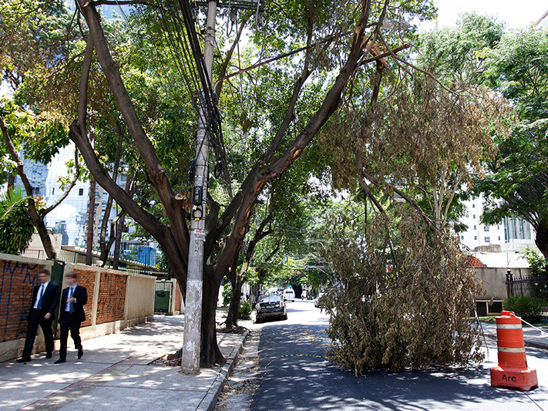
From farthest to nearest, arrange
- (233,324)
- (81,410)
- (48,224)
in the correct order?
(48,224) → (233,324) → (81,410)

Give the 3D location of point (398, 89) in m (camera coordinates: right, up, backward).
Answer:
(2.86, 2.67, -10.08)

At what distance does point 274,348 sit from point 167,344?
3.23 meters

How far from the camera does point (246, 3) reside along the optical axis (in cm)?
1120

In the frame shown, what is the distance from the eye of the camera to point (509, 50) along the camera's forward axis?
15.2 meters

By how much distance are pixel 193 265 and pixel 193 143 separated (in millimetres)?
6768

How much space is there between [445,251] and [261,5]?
7.64 m

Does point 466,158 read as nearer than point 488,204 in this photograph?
Yes

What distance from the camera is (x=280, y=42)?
45.3 ft

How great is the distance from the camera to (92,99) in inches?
510

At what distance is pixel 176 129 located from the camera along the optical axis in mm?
12234

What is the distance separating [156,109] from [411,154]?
926cm

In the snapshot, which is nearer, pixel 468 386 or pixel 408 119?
pixel 468 386

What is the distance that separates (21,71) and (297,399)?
11788 mm

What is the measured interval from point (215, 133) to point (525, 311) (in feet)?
59.3

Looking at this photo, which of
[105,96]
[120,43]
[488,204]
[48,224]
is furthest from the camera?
[48,224]

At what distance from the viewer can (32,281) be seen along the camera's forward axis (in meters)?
9.45

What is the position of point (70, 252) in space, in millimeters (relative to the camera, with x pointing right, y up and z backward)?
(-9818, -2270, -21682)

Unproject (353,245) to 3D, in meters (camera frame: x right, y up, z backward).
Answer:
(1.69, -0.85, -9.39)

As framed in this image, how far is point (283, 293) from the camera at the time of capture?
63612 millimetres

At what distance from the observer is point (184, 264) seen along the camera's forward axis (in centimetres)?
945

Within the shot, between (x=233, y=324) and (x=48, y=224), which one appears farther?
(x=48, y=224)

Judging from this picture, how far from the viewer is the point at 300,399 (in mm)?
6867
